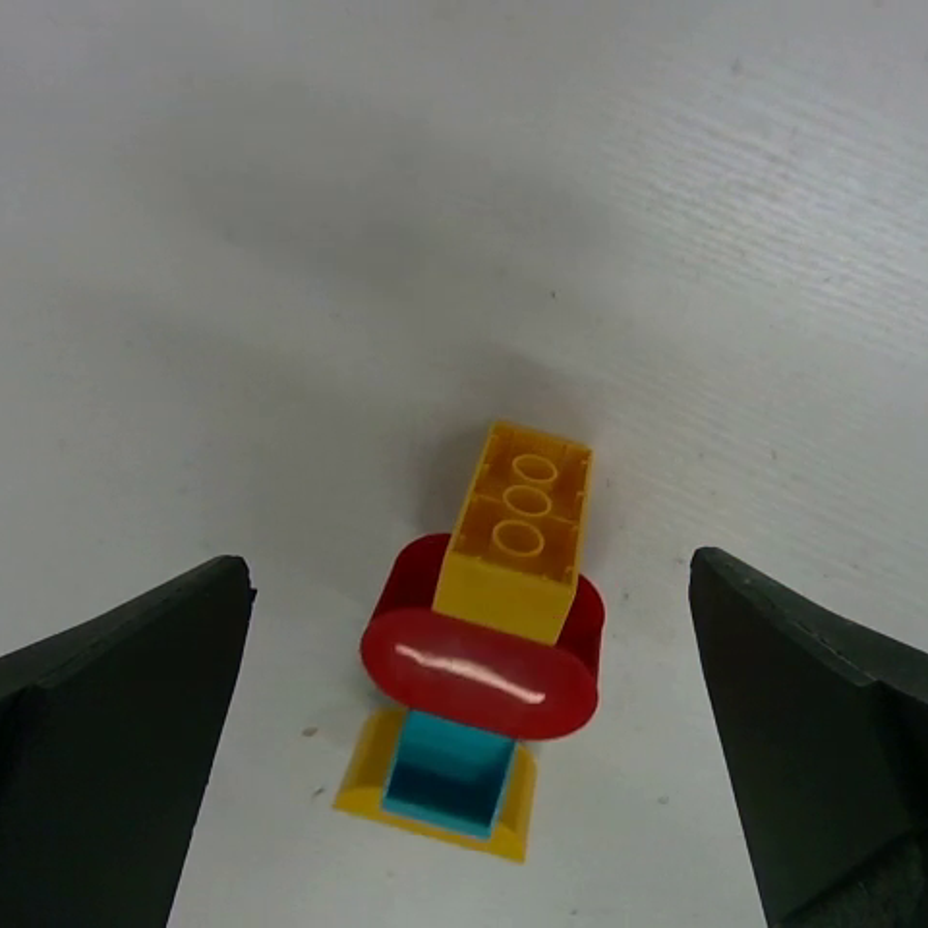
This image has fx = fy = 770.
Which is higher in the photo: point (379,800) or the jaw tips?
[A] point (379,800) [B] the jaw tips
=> B
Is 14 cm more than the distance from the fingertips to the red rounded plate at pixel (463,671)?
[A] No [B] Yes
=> B
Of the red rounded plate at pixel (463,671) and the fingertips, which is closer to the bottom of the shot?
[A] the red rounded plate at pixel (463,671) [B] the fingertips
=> A
